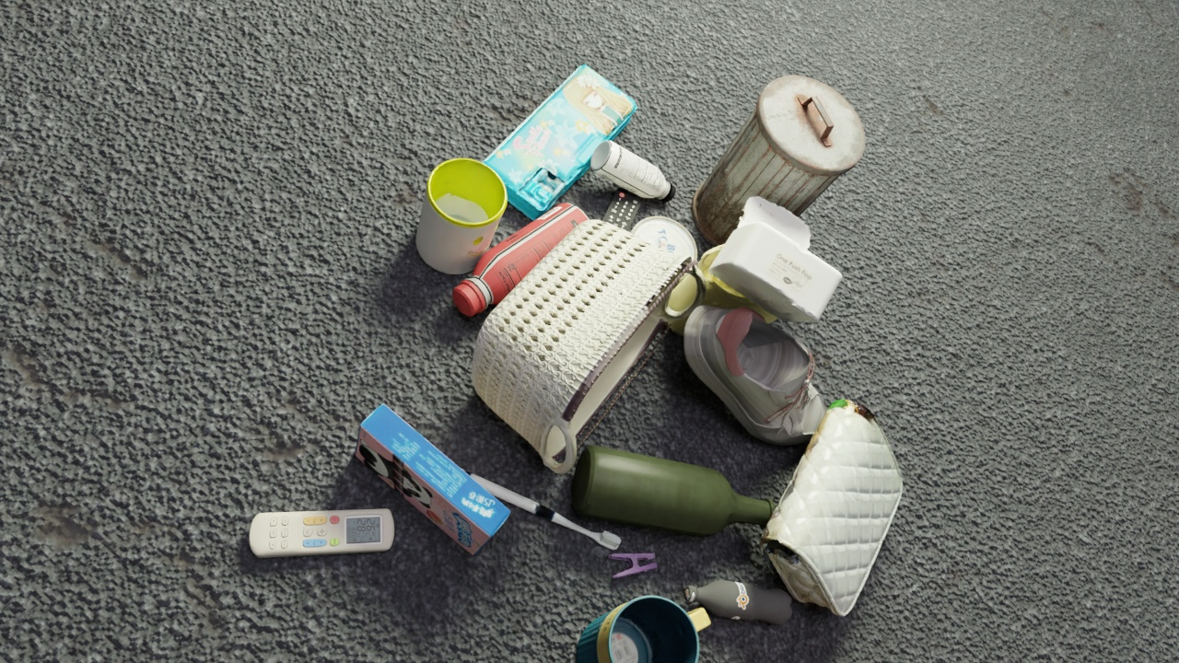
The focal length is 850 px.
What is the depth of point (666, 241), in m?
0.978
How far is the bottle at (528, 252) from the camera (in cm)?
92.6
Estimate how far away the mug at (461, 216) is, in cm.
90.0
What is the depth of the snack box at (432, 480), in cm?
78.0
